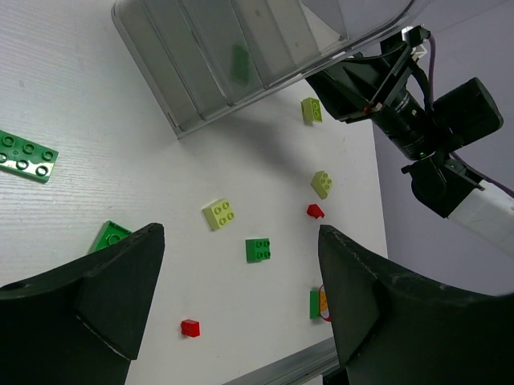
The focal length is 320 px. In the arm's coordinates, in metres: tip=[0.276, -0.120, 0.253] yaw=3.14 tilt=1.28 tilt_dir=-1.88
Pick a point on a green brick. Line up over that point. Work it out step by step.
Green brick: at (26, 158)
Spot straight below the gripper: (75, 256)
Error right in the picture ≈ -0.057 m
Error up in the picture ≈ 0.086 m
Picture right, in the arm's axes = (cos(yaw), sin(yaw)) = (cos(3.14), sin(3.14)) = (-1.000, 0.002)
Picture up, in the arm's axes = (-sin(yaw), cos(yaw)) = (-0.002, -1.000)
Move = error right · picture right + error up · picture up = -0.057 · (-1.000, 0.002) + 0.086 · (-0.002, -1.000) = (0.057, -0.086) m
New position = tip + move = (0.276, -0.120) + (0.057, -0.086) = (0.333, -0.206) m
Distance to move = √(0.057² + (-0.086)²) = 0.103 m
Lined up before moving (within 0.02 m)? 0.103 ≥ 0.02, so no
